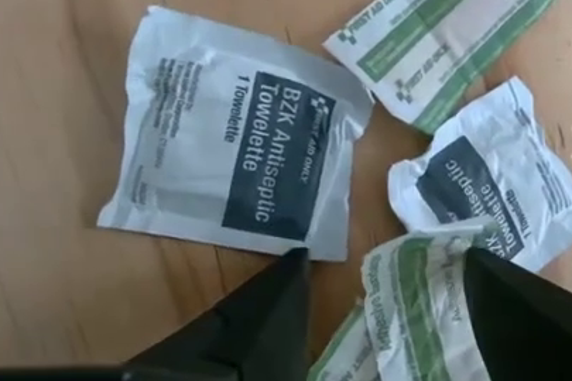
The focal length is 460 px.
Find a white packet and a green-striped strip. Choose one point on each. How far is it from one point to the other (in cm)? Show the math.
White packet: at (249, 113), depth ≈ 10.2 cm
Green-striped strip: at (500, 40), depth ≈ 12.8 cm
Difference in the image plane ≈ 6.9 cm
Depth difference = 12.8 - 10.2 = 2.6 cm
Straight-line distance = sqrt(difference in the image plane^2 + depth difference^2) = sqrt(6.9^2 + 2.6^2) = 7.4 cm
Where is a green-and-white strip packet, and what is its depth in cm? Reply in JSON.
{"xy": [428, 37], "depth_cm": 11.9}
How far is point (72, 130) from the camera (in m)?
0.09
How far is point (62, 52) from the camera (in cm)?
9.1
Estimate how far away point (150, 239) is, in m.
0.10
